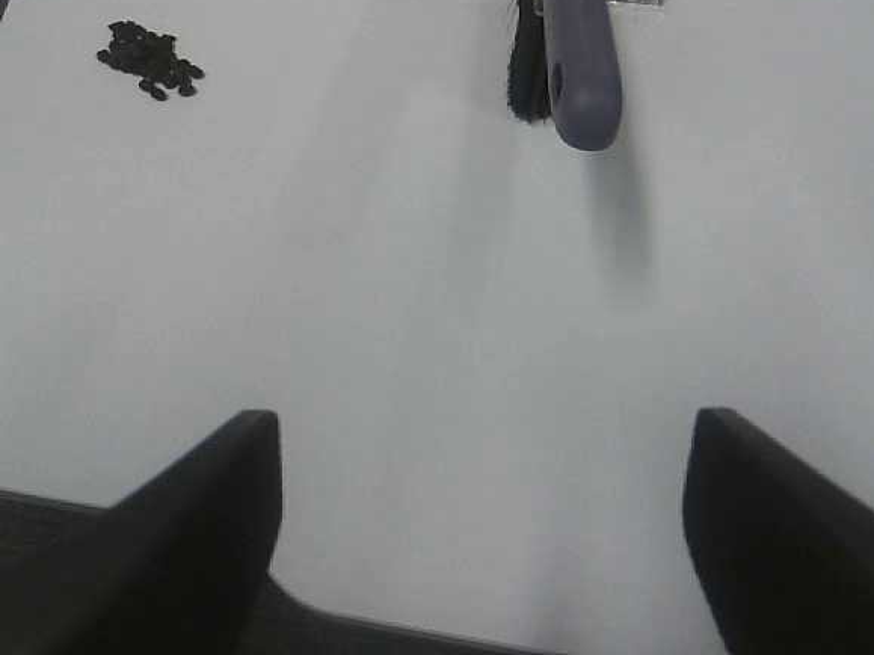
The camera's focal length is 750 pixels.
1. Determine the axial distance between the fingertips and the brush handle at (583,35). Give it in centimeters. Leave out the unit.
22.1
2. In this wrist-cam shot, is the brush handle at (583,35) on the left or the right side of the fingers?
right
